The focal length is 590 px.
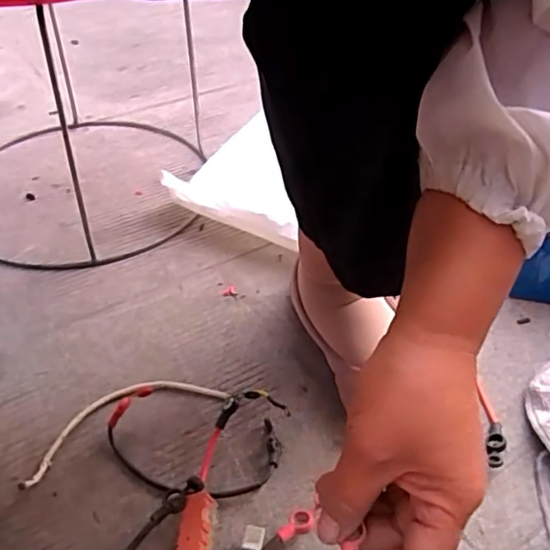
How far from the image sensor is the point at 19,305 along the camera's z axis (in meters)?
0.613

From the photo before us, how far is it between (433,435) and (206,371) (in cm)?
31.8

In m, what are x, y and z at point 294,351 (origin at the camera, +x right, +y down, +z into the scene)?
(0.019, 0.076, 0.581)

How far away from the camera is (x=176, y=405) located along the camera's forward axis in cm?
52.9

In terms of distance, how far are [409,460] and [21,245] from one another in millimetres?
562

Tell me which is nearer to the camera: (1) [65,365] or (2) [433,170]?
(2) [433,170]

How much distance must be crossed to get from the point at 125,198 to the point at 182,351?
0.275 meters

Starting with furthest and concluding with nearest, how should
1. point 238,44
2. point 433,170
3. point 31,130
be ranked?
point 238,44
point 31,130
point 433,170

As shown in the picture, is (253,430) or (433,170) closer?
(433,170)

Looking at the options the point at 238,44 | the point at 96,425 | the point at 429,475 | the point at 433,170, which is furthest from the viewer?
the point at 238,44

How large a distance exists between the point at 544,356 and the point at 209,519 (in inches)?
14.30

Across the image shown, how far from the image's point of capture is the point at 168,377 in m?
0.550

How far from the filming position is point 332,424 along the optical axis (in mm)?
519

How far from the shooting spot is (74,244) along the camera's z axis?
0.685m

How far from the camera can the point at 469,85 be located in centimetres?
27.0

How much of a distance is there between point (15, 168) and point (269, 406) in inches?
20.48

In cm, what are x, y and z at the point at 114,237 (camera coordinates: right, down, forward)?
(-19.1, -4.4, 70.1)

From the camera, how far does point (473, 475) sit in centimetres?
27.5

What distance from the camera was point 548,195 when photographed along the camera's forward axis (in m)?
0.272

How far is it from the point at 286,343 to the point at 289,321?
3.0 cm

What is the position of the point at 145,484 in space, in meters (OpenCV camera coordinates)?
(-0.104, 0.167, 0.468)

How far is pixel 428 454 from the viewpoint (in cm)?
27.2

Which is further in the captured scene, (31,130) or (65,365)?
(31,130)
